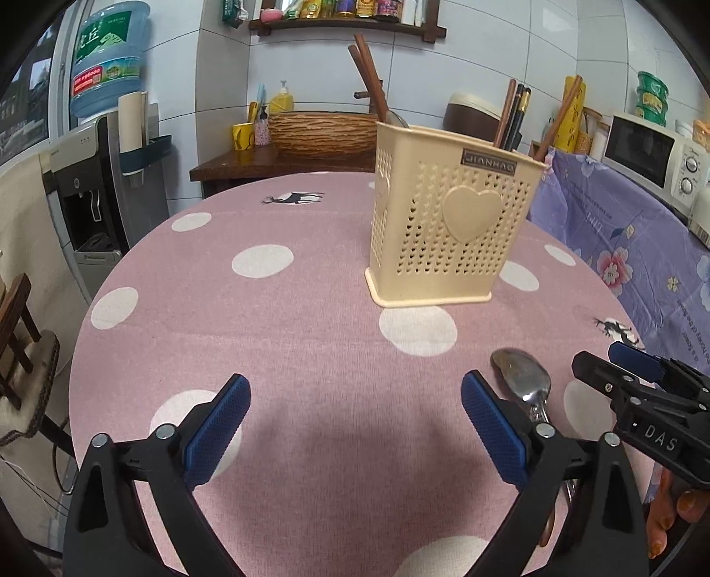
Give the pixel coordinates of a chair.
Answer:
(18,346)

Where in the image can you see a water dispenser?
[89,178]

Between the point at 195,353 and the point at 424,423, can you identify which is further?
the point at 195,353

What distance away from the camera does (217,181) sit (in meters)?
0.689

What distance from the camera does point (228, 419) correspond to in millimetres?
84

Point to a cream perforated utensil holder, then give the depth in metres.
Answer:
(448,222), 0.195 metres

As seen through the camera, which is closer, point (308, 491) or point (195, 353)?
point (308, 491)

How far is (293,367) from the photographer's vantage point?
0.617 ft

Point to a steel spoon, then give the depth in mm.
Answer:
[524,377], 168 mm

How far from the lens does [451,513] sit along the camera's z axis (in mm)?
113

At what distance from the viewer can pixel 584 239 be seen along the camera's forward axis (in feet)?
2.080

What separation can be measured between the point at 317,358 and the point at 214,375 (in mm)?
79

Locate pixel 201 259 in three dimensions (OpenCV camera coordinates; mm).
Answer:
(-183, -45, 284)

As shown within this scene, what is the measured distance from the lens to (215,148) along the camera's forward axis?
0.746 m

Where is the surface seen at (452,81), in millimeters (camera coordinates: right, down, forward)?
(392, -879, 789)

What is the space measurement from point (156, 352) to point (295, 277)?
15.3 cm

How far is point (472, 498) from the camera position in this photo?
0.392 ft

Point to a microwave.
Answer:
[644,151]

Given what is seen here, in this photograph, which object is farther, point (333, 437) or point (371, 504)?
point (333, 437)

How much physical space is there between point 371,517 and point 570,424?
172 mm

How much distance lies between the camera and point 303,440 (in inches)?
5.78

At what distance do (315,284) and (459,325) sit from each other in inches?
5.59
